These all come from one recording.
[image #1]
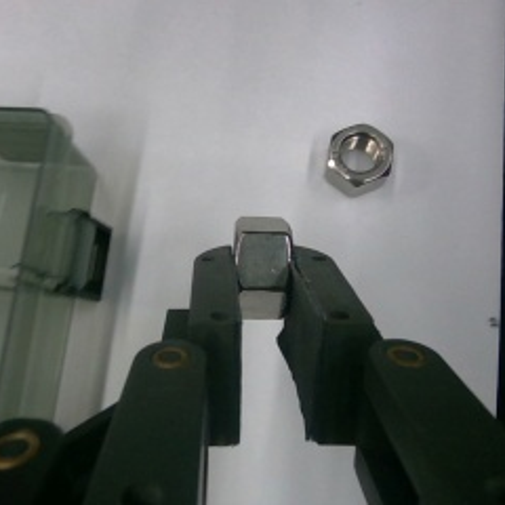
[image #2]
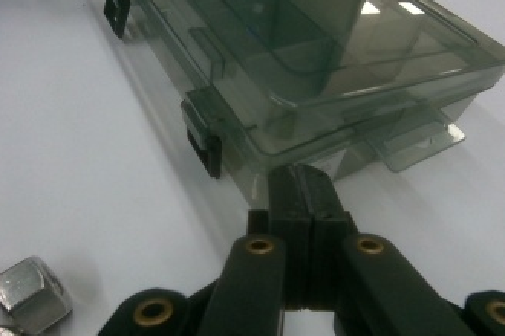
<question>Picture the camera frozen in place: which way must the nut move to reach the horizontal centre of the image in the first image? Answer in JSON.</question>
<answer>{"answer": "left"}</answer>
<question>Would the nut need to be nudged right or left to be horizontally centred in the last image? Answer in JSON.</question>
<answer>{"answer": "right"}</answer>
